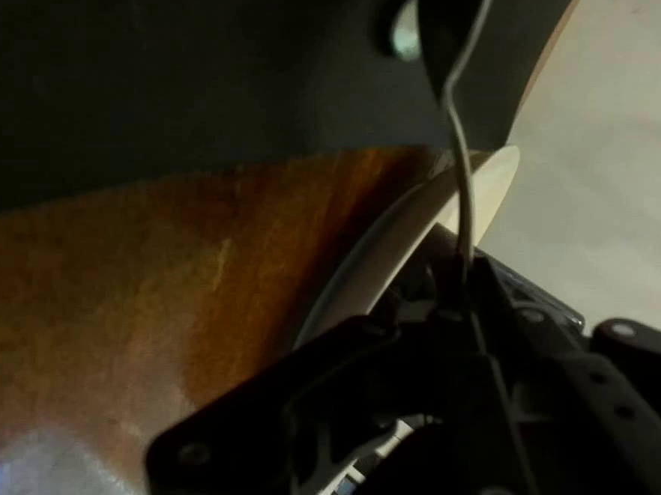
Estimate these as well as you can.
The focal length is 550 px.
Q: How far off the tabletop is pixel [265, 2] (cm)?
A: 0.0 centimeters
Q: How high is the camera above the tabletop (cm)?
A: 7.0 centimeters
